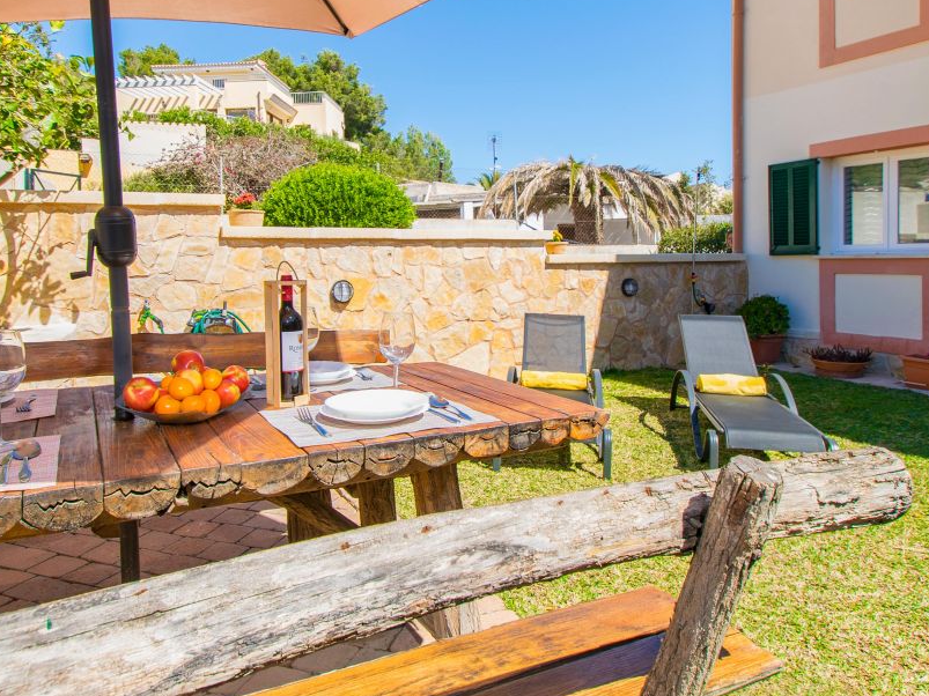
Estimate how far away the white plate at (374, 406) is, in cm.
188.2
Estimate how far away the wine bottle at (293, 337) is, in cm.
207.0
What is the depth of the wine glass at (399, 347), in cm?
227.0
